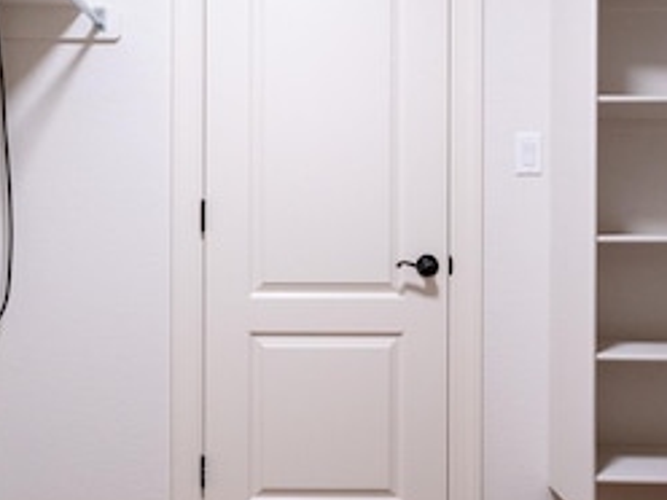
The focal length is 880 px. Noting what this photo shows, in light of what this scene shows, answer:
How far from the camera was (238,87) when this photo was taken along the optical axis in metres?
2.52

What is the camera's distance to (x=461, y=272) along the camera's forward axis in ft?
8.42

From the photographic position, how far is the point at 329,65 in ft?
8.32

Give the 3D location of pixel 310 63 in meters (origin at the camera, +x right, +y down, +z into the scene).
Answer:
(-0.07, -0.55, 2.53)

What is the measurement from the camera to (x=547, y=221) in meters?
2.58

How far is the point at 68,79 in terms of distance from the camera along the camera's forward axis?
8.16 ft

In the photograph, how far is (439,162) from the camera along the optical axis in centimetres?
256

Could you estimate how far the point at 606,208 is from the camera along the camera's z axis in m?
2.57

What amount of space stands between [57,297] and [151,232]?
0.33 meters

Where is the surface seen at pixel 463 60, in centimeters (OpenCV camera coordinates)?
(37, -55, 253)

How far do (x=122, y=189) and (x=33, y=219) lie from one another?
271 millimetres

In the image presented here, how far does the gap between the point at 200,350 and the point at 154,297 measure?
21 centimetres

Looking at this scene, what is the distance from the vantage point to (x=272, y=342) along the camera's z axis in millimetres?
2573

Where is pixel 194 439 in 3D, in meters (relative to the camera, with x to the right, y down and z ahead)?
(-0.41, 0.55, 2.55)

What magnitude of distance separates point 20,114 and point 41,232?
349mm

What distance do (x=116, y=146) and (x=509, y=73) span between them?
1159 mm

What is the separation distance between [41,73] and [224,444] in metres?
1.20

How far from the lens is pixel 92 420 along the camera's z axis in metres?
2.54
